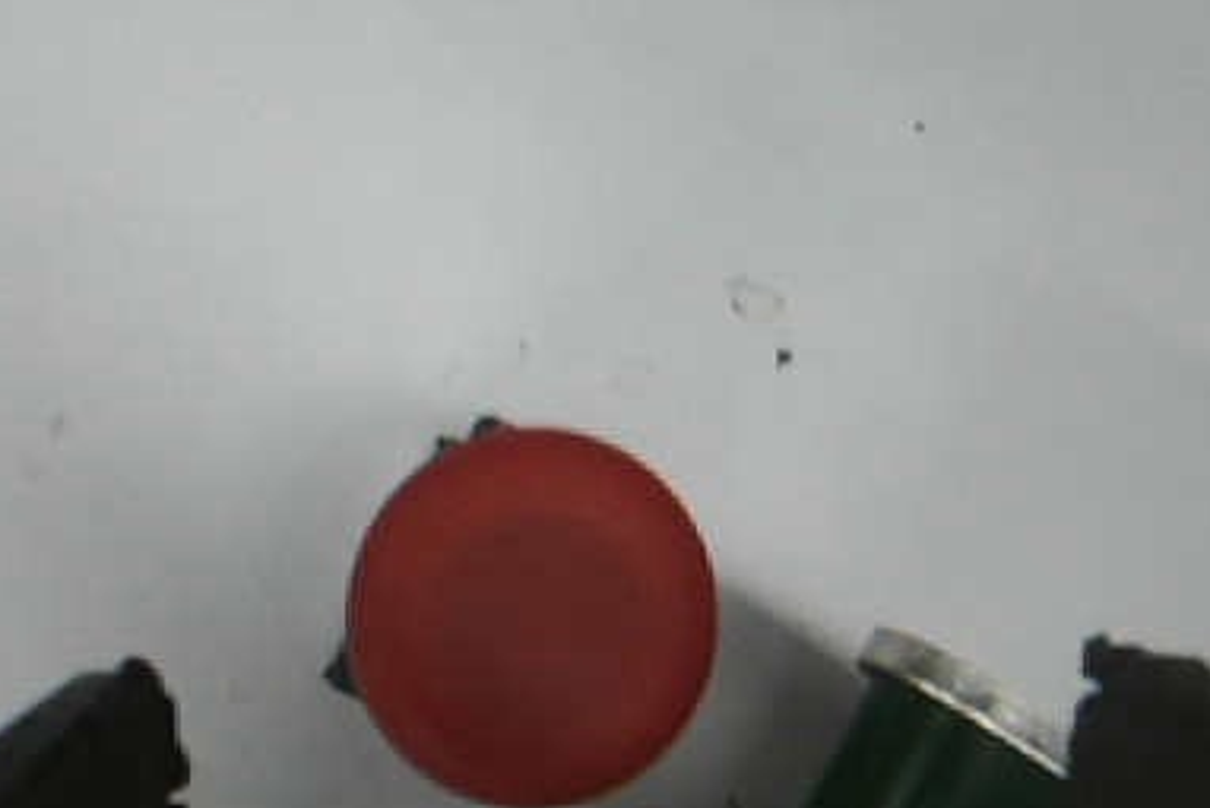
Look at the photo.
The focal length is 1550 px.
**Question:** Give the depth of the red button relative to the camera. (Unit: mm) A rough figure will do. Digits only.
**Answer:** 159

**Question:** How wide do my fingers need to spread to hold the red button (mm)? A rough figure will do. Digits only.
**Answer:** 38

